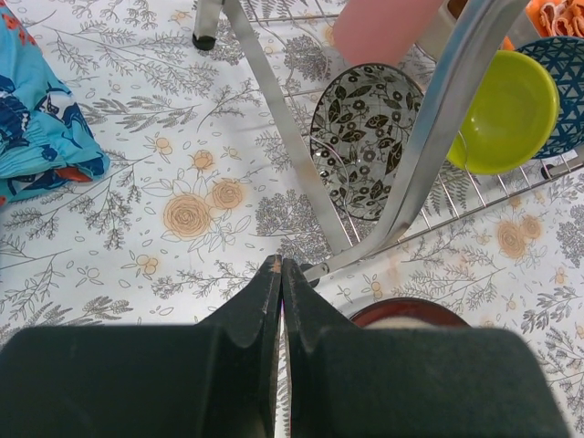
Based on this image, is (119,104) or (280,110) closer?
(280,110)

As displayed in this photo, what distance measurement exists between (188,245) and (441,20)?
13.00 inches

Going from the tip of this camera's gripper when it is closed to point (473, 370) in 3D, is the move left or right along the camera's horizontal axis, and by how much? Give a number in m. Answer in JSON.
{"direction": "right", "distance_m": 0.018}

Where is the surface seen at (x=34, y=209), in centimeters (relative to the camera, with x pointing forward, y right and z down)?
(27.4, -19.4, -1.0)

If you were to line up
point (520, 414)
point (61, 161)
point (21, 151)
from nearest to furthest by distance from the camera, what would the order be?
point (520, 414) < point (21, 151) < point (61, 161)

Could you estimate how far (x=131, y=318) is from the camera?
0.272 m

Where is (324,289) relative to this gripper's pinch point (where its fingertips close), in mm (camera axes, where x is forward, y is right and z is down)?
(177, 37, 43)

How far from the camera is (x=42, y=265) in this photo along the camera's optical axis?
0.867 feet

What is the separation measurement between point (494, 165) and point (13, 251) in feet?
1.366

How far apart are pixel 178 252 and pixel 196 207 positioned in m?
0.042

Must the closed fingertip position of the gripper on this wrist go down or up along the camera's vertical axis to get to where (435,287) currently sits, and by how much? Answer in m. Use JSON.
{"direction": "down", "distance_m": 0.049}

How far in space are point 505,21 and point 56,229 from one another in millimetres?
304

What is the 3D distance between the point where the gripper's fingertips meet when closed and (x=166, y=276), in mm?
170

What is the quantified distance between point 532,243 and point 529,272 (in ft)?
0.127

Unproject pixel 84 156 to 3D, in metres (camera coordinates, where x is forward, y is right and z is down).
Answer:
(0.265, -0.150, -0.049)

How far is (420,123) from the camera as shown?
14.7cm

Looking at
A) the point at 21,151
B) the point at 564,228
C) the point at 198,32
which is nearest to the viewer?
the point at 21,151

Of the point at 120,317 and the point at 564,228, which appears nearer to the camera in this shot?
the point at 120,317

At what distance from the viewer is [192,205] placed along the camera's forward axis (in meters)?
0.313

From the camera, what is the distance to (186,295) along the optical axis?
0.948ft

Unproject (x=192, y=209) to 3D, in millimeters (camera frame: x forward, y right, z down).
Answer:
(312, -80, -11)

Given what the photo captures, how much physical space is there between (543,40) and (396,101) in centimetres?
18.6

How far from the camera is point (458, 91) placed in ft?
0.439

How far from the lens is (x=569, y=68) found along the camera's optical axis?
1.090 feet

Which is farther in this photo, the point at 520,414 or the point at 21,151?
the point at 21,151

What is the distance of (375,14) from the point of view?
0.309 meters

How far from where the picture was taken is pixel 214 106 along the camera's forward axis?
349 mm
